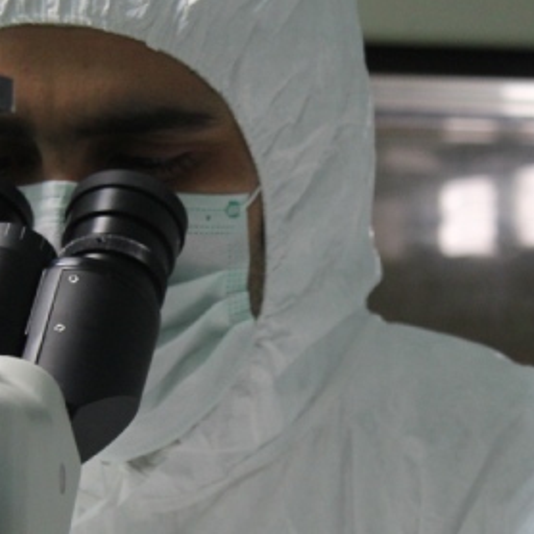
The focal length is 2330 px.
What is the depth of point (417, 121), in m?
1.676
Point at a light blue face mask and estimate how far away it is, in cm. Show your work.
Pixel: (183, 312)
Edge pixels: (179, 194), (189, 425)
Size in pixels = sqrt((189 - 179)^2 + (425 - 194)^2) = 231 px
Actual size ≈ 12.1 cm
Distance = focal length * actual size / size in pixels = 2330 * 12.1 / 231 = 122.0 cm
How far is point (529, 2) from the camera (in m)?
1.502
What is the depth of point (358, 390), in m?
1.325
